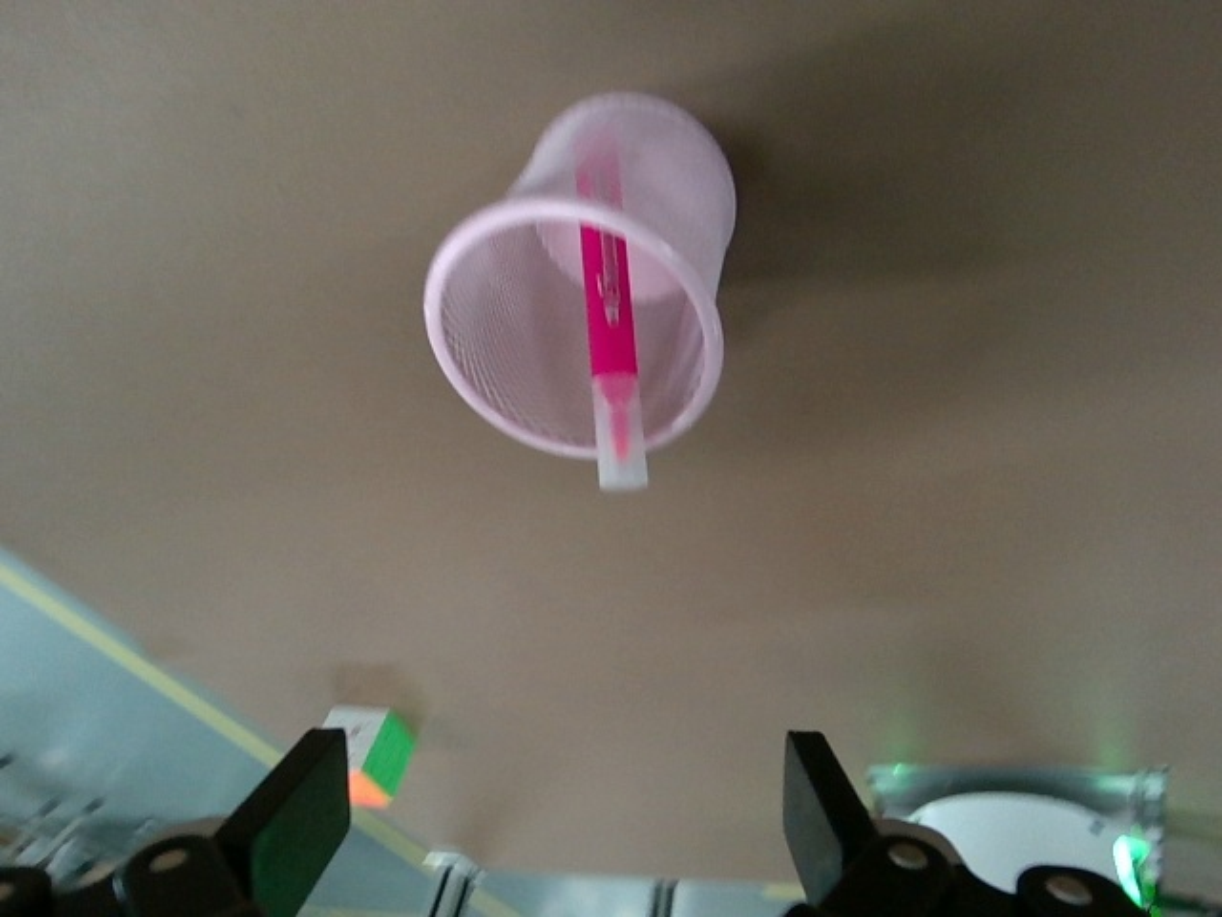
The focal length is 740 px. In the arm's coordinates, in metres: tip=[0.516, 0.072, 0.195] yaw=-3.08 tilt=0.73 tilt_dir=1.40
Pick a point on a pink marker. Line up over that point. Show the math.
Pink marker: pixel (604, 249)
Where the gripper would land: (651, 418)
Gap right in the picture ~ -0.022 m
Gap up in the picture ~ 0.040 m
Picture right, in the arm's axes = (cos(yaw), sin(yaw)) = (cos(-3.08), sin(-3.08)) = (-0.998, -0.062)
Picture up, in the arm's axes = (-sin(yaw), cos(yaw)) = (0.062, -0.998)
Move = gap right * picture right + gap up * picture up = -0.022 * (-0.998, -0.062) + 0.040 * (0.062, -0.998) = (0.024, -0.039) m
New position = tip + move = (0.516, 0.072) + (0.024, -0.039) = (0.540, 0.033) m
Length of the move = sqrt(0.024**2 + (-0.039)**2) = 0.046 m
Lined up before moving (within 0.02 m)? 0.046 >= 0.02, so no
